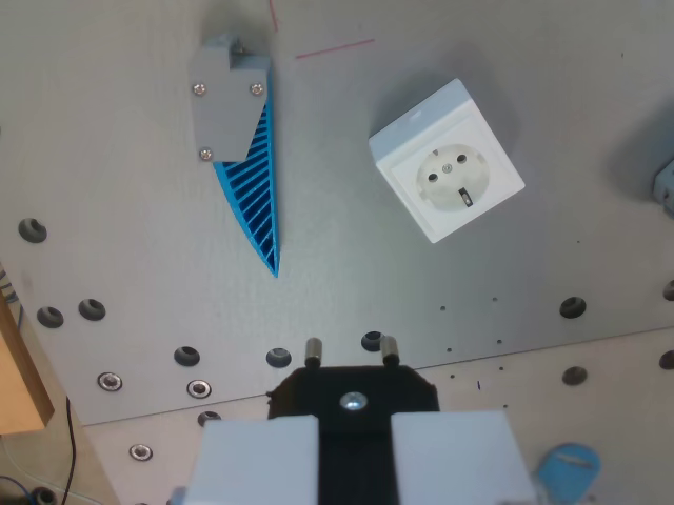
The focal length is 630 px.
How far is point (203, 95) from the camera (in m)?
0.333
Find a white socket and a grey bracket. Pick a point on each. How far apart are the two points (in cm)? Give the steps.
White socket: at (438, 155), depth: about 35.2 cm
Grey bracket: at (228, 78), depth: about 33.0 cm
Difference across the image: about 11.8 cm
Depth difference = 35.2 - 33.0 = 2.2 cm
Total distance = sqrt(difference across the image^2 + depth difference^2) = sqrt(11.8^2 + 2.2^2) = 12.0 cm
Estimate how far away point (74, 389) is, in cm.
47.2
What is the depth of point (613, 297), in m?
0.445
